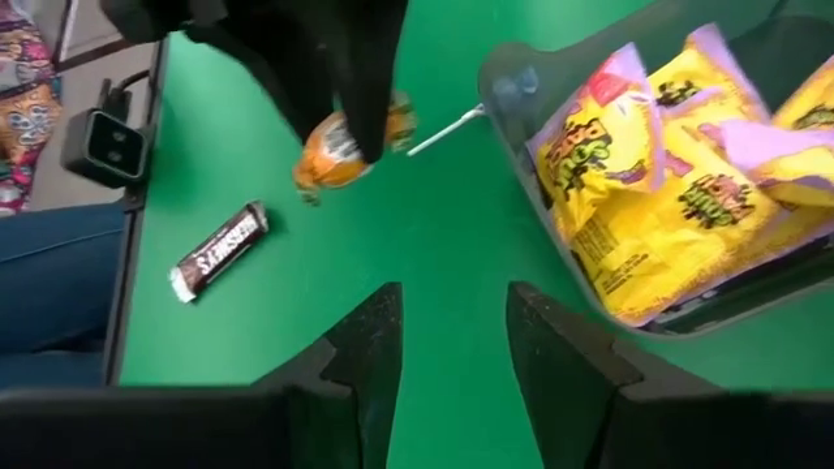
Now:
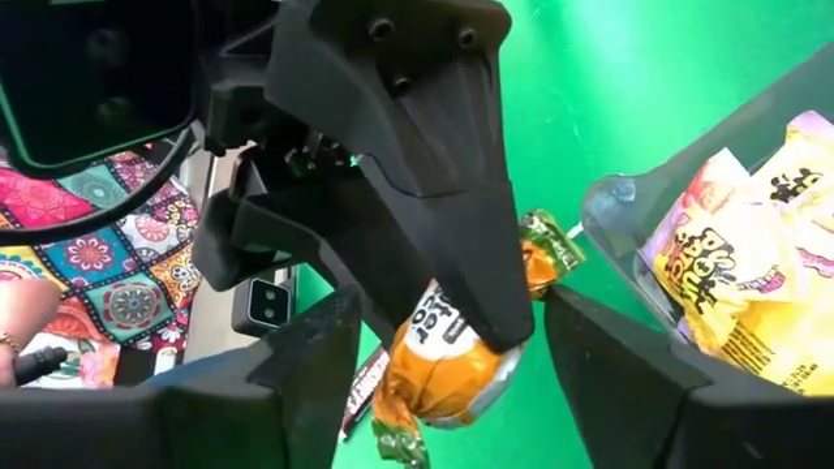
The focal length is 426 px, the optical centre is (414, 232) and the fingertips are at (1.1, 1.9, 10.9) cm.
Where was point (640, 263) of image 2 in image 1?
[525, 153]
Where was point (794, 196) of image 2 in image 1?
[674, 105]
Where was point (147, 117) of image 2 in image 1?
out of view
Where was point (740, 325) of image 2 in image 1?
[597, 216]
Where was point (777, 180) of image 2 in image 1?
[664, 87]
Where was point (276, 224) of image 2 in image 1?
out of view
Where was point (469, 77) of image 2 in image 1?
out of view
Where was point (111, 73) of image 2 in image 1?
out of view
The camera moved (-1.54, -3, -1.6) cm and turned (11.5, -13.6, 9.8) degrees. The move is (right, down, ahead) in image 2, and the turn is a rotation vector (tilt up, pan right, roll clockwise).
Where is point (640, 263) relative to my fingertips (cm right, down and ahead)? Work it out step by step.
Match in image 1: (525, 153)
Lens distortion: small
Without the rotation = (525, 153) rotated by (-11.5, 13.6, -9.8) degrees = (629, 208)
Parallax in y = 208 - 263 = -55 px
Pixels from centre = 208 - 232 = -24 px
Depth = (focal length · move down - pixels from centre · move ahead) / parallax = (426 · (-3) - (-24) · (-1.6)) / (-55) = (-1278 - 38.4) / (-55) = -1316.4 / (-55) = 23.9 cm
Right of the camera = (x - centre x) · depth / focal length = (640 - 414) · 23.9 / 426 = 12.7 cm
Down from the camera = (y - centre y) · depth / focal length = (263 - 232) · 23.9 / 426 = 1.7 cm
From the fingertips = (right, down, depth) - fingertips = (12.7, 1.7, 23.9) - (1.1, 1.9, 10.9) = (11.6, -0.2, 13.0) cm
Between the fingers? no
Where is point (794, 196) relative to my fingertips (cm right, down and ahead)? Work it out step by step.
Match in image 1: (674, 105)
Lens distortion: small
Without the rotation = (674, 105) rotated by (-11.5, 13.6, -9.8) degrees = (795, 122)
Parallax in y = 122 - 196 = -74 px
Pixels from centre = 122 - 232 = -110 px
Depth = (focal length · move down - pixels from centre · move ahead) / parallax = (426 · (-3) - (-110) · (-1.6)) / (-74) = (-1278 - 176) / (-74) = -1454 / (-74) = 19.6 cm
Right of the camera ≈ 17.7 cm
Down from the camera ≈ -1.7 cm
From the fingertips = (right, down, depth) - fingertips = (17.7, -1.7, 19.6) - (1.1, 1.9, 10.9) = (16.6, -3.6, 8.7) cm
Between the fingers? no
